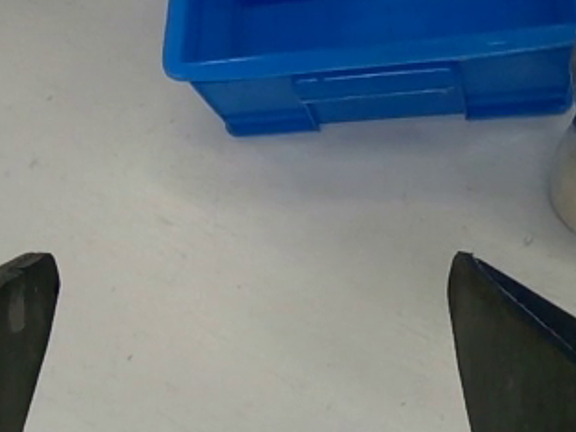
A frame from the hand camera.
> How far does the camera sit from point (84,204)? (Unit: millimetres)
436 millimetres
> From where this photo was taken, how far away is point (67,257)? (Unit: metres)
0.428 metres
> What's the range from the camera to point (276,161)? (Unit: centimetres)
41.1 centimetres
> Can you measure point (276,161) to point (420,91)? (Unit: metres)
0.097 metres
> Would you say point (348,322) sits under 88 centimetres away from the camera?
yes
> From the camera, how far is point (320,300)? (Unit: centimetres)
38.0 centimetres
